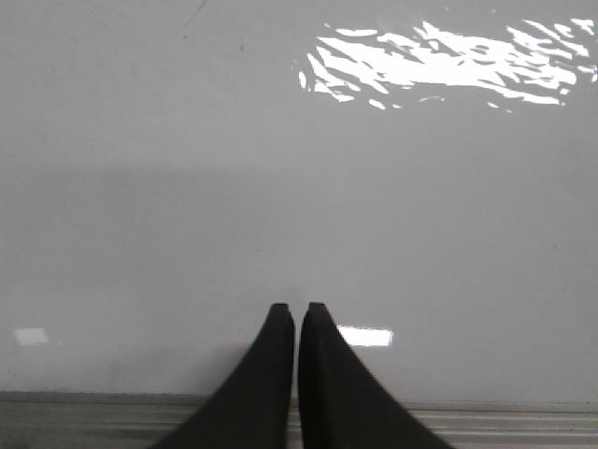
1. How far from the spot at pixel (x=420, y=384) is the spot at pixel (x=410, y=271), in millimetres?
33 millimeters
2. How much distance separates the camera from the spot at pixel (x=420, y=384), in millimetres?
138 millimeters
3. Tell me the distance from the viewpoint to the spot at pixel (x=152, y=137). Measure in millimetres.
147 millimeters
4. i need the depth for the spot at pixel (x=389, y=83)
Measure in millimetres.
154 millimeters
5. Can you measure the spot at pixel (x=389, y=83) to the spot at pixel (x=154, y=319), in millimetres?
106 millimeters
